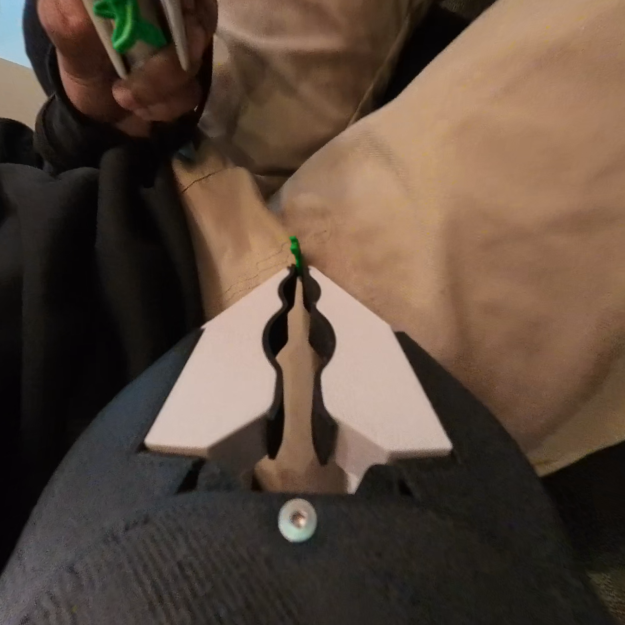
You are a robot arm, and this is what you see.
**Question:** Tell me the distance from the viewpoint to the point at column 332, row 2.
**Answer:** about 20.7 cm

**Question:** How far is the point at column 332, row 2 from the point at column 307, row 220?
**Answer:** about 17.1 cm

**Question:** the depth at the point at column 416, row 7?
**Answer:** about 22.7 cm

